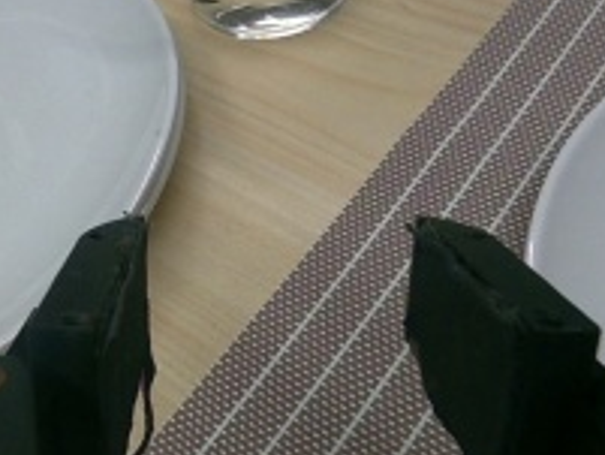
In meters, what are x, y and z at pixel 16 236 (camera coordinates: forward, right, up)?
(0.197, -0.090, -0.003)

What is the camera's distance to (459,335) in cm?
8.4

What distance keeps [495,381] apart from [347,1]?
0.657ft

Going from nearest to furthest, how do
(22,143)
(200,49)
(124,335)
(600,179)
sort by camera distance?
1. (124,335)
2. (600,179)
3. (22,143)
4. (200,49)

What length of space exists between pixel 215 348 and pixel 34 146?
101mm

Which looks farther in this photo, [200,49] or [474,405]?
[200,49]

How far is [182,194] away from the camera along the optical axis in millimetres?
206

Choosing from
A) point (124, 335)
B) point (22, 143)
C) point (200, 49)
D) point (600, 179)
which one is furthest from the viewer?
point (200, 49)

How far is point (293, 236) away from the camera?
0.193 meters

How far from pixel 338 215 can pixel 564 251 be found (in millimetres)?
61

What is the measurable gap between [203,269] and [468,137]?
91mm

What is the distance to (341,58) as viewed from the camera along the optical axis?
232 mm

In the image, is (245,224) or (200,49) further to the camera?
(200,49)

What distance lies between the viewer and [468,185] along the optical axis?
0.198m

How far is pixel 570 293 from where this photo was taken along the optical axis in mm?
162

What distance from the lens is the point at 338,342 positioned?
0.571ft

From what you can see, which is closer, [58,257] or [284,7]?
[58,257]

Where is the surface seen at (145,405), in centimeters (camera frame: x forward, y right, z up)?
(16.8, -4.1, -4.6)

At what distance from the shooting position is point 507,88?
0.712ft

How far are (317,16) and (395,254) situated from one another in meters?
0.101

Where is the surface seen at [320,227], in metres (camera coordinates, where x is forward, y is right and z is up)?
(0.194, 0.005, 0.000)

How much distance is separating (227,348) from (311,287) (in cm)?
2.9

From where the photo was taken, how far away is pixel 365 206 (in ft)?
0.646
